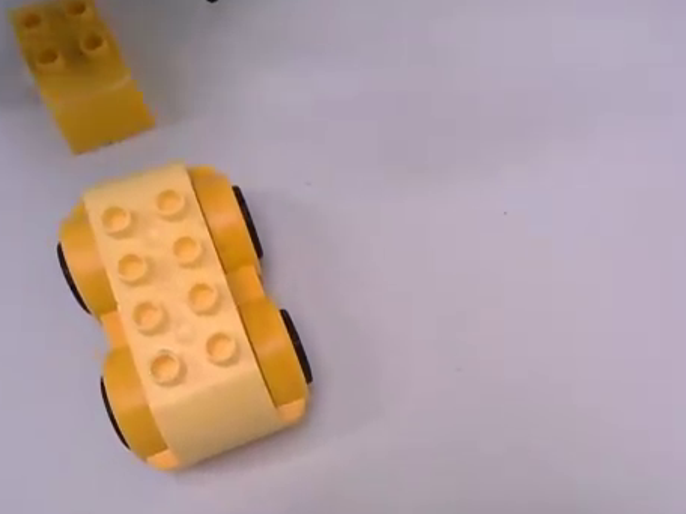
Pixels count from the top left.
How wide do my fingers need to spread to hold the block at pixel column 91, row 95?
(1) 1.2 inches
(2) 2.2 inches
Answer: (1) 1.2 inches
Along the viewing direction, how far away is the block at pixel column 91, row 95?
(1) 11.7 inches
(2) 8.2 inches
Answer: (2) 8.2 inches
